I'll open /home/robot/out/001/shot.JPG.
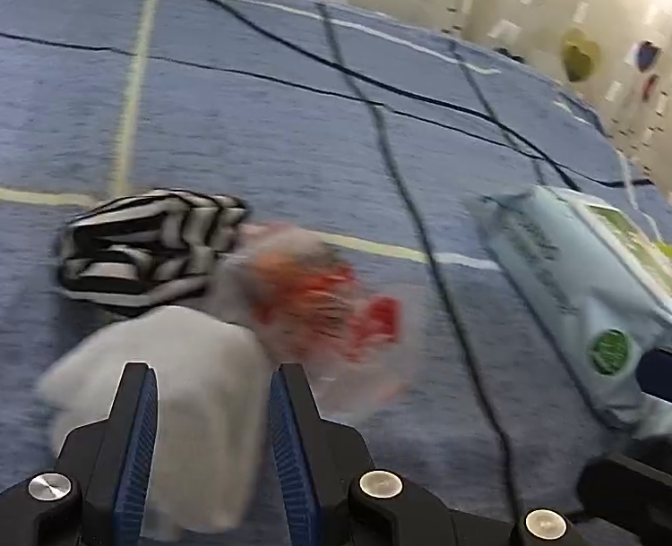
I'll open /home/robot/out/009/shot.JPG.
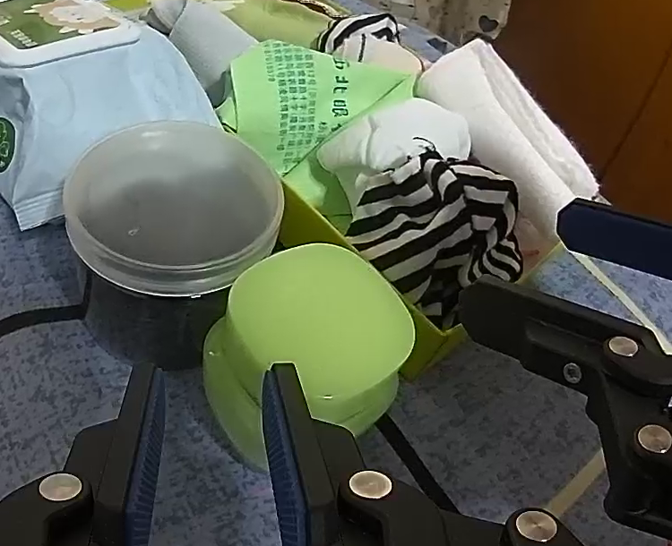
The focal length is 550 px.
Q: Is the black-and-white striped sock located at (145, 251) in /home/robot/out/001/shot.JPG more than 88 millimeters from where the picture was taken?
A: yes
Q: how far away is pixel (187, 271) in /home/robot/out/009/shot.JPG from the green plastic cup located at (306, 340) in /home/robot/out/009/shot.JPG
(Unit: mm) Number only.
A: 39
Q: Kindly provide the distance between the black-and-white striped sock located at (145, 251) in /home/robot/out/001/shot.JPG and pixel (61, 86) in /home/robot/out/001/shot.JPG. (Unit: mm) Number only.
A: 174
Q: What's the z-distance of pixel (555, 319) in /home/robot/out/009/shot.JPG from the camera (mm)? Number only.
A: 132
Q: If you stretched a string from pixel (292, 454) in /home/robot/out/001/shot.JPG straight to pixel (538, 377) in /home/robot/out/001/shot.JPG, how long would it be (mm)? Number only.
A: 218
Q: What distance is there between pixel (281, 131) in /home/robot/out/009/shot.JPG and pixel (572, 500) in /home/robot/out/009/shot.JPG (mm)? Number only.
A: 203
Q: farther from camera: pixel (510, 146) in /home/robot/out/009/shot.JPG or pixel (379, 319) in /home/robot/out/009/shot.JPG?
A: pixel (510, 146) in /home/robot/out/009/shot.JPG
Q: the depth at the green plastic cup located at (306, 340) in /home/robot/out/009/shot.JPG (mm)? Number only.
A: 141
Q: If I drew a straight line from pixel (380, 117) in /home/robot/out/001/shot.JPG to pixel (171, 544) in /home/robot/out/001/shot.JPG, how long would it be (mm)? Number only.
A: 331
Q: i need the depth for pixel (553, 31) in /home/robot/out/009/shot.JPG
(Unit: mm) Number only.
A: 925
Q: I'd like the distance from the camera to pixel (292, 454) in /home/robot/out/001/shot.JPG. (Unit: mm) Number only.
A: 94
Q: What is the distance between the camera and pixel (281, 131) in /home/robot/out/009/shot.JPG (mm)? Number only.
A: 243
